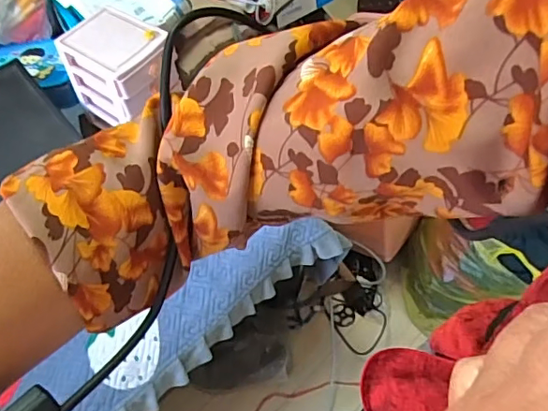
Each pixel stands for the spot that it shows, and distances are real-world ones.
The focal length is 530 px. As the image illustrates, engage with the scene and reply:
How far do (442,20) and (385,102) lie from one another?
34mm

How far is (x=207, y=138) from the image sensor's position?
23.7cm

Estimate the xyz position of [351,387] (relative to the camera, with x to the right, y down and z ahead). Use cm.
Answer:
(18.9, 45.0, 135.8)

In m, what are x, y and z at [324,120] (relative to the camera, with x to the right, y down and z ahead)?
(0.019, -0.033, 0.206)

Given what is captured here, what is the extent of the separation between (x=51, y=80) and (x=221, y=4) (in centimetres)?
46.9

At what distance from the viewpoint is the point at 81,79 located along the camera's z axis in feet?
3.164

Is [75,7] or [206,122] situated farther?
[75,7]

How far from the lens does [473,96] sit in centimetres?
18.5

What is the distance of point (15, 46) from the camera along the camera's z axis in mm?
1087

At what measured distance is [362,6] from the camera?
2.161 meters

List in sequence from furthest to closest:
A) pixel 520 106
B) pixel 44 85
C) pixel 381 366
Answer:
pixel 44 85 > pixel 381 366 > pixel 520 106

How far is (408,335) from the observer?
138.9cm

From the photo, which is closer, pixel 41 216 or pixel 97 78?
pixel 41 216

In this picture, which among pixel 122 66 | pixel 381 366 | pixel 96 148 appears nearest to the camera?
pixel 96 148

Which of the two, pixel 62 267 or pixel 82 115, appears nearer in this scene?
pixel 62 267

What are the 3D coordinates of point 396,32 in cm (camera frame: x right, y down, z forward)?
(4.5, -6.4, 19.6)

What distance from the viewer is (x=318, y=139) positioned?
20.7 centimetres

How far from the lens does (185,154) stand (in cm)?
23.6

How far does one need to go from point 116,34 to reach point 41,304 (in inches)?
30.67

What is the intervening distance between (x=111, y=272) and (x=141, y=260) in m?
0.016

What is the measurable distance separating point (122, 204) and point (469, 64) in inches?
6.07

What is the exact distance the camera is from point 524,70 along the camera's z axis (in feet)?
0.568
